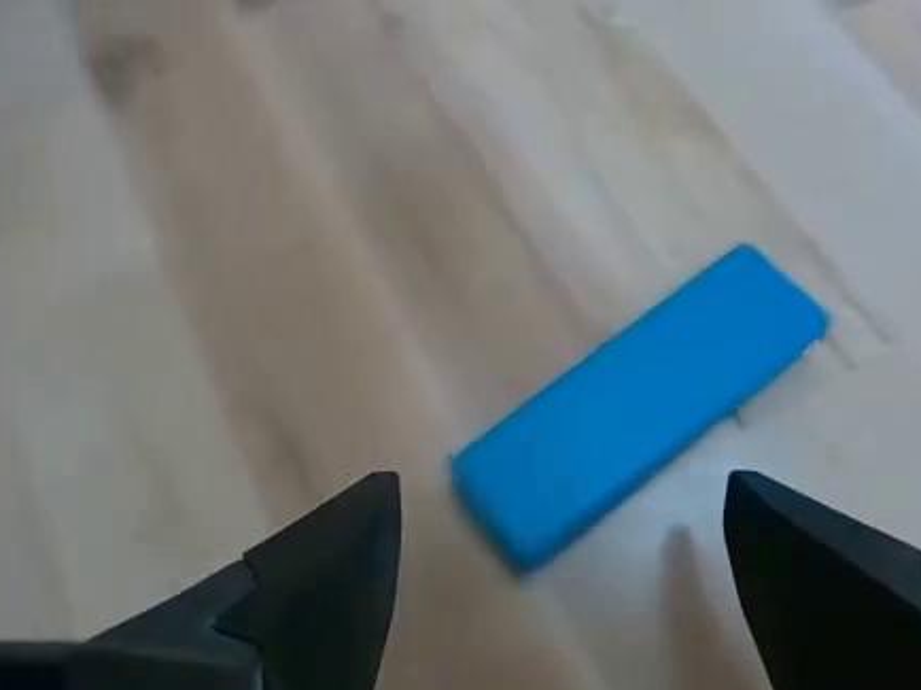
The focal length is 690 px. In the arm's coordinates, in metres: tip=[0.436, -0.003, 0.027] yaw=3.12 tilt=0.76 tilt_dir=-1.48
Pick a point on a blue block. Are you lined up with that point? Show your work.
Blue block: pixel (641, 404)
Going straight down, the gripper lands at: (564, 521)
Gap right in the image ≈ 0.016 m
Gap up in the image ≈ 0.021 m
Image right, in the arm's axes = (cos(yaw), sin(yaw)) = (cos(3.12), sin(3.12)) = (-1.000, 0.022)
Image up, in the arm's axes = (-sin(yaw), cos(yaw)) = (-0.022, -1.000)
Move = gap right × image right + gap up × image up = 0.016 × (-1.000, 0.022) + 0.021 × (-0.022, -1.000) = (-0.016, -0.021) m
Goal = tip + move = (0.436, -0.003) + (-0.016, -0.021) = (0.420, -0.024) m
Distance to move = √((-0.016)² + (-0.021)²) = 0.026 m
Lined up (within 0.02 m)? 0.026 ≥ 0.02, so no
